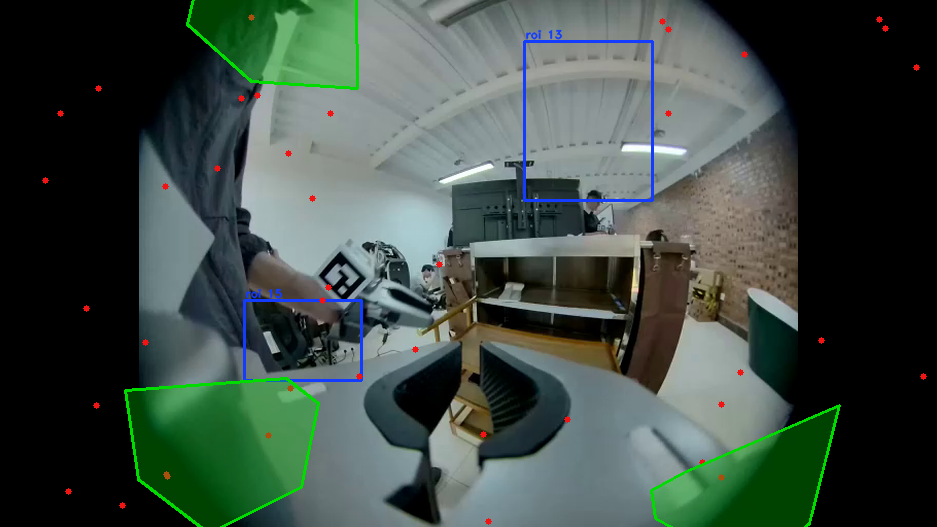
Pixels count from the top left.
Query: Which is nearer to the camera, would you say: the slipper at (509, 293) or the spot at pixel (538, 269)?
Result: Depth-wise, of the slipper at (509, 293) and the spot at pixel (538, 269), the nearer is the slipper at (509, 293).
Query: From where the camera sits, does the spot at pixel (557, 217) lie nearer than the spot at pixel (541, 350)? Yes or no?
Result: No.
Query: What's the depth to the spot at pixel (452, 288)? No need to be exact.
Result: The z-distance from the camera to the spot at pixel (452, 288) is 0.89m.
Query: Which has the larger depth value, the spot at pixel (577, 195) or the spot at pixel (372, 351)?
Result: For the spot at pixel (577, 195) versus the spot at pixel (372, 351), the deeper object is the spot at pixel (372, 351).
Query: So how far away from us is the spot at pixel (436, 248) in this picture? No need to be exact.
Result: The photo places the spot at pixel (436, 248) at a depth of 3.87m.
